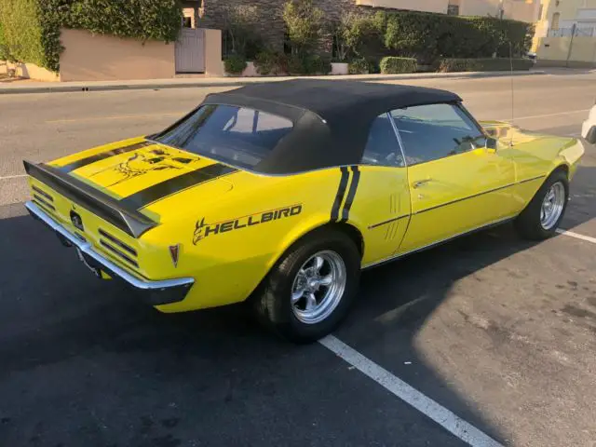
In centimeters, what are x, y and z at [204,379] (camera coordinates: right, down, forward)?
(-51, 85, 307)

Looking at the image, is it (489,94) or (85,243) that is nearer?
(85,243)

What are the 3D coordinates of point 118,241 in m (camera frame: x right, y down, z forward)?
(-0.94, 0.10, 2.97)

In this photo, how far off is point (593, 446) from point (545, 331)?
111 cm

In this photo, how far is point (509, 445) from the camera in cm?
267

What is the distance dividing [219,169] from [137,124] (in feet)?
28.2

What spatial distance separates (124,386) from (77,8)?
19924mm

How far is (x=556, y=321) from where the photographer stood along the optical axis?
3.85 meters

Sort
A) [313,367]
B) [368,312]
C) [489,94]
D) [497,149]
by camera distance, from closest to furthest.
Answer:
[313,367] → [368,312] → [497,149] → [489,94]

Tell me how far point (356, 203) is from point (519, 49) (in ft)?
129

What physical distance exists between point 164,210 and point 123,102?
13.3 m

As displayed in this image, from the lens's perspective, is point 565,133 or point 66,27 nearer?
point 565,133

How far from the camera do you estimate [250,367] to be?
3203 mm

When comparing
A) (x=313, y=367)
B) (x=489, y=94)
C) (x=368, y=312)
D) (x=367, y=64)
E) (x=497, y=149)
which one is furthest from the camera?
(x=367, y=64)

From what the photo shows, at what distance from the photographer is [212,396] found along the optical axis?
2939 mm

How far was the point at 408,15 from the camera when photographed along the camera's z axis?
99.8ft

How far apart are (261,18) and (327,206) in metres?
24.4

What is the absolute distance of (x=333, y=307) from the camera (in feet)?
11.7

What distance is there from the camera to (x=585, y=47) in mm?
46781

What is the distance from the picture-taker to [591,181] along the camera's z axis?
7832mm

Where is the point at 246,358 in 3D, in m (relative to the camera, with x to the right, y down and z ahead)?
(-0.30, 0.79, 3.28)

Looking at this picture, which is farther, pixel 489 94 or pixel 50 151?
pixel 489 94

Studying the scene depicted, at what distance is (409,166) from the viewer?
3.85 metres
